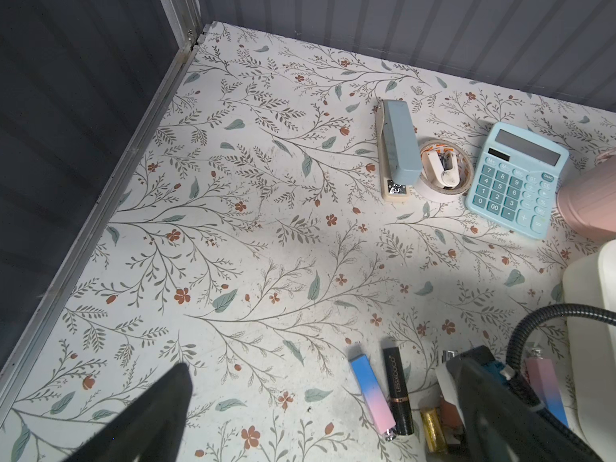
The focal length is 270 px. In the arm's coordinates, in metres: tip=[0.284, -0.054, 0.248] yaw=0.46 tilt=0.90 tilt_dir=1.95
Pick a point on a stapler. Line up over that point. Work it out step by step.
Stapler: at (400, 166)
Where the gripper would land: (301, 360)
Gap right in the picture ≈ 0.118 m
Gap up in the picture ≈ 0.208 m
Picture right, in the arm's axes = (cos(yaw), sin(yaw)) = (cos(0.46), sin(0.46)) = (0.896, 0.444)
Picture up, in the arm's axes = (-sin(yaw), cos(yaw)) = (-0.444, 0.896)
Move = gap right * picture right + gap up * picture up = 0.118 * (0.896, 0.444) + 0.208 * (-0.444, 0.896) = (0.013, 0.239) m
Goal = tip + move = (0.284, -0.054) + (0.013, 0.239) = (0.297, 0.185) m
Distance to move = sqrt(0.013^2 + 0.239^2) = 0.239 m
Lined up before moving (within 0.02 m)? 0.239 >= 0.02, so no
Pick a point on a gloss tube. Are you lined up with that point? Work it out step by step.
Gloss tube: at (374, 397)
Where the gripper would land: (301, 360)
Gap right in the picture ≈ 0.078 m
Gap up in the picture ≈ -0.032 m
Picture right, in the arm's axes = (cos(yaw), sin(yaw)) = (cos(0.46), sin(0.46)) = (0.896, 0.444)
Picture up, in the arm's axes = (-sin(yaw), cos(yaw)) = (-0.444, 0.896)
Move = gap right * picture right + gap up * picture up = 0.078 * (0.896, 0.444) + (-0.032) * (-0.444, 0.896) = (0.084, 0.006) m
Goal = tip + move = (0.284, -0.054) + (0.084, 0.006) = (0.368, -0.048) m
Distance to move = sqrt(0.084^2 + 0.006^2) = 0.084 m
Lined up (within 0.02 m)? 0.084 >= 0.02, so no
